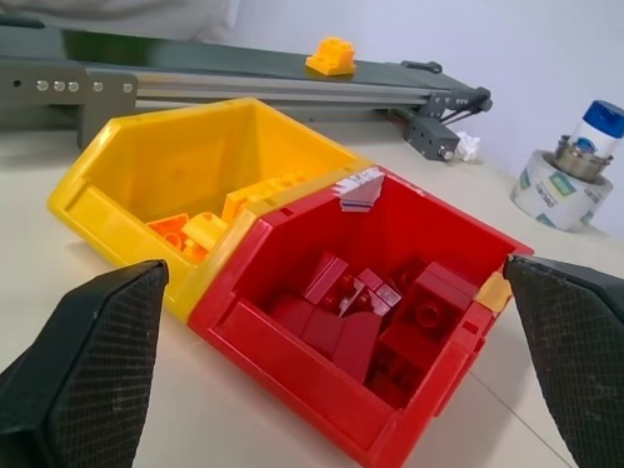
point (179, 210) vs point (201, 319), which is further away point (179, 210)
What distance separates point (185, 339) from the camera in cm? 25
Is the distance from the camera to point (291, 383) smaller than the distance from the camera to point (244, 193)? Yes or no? yes
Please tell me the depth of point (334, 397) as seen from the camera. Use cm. 20
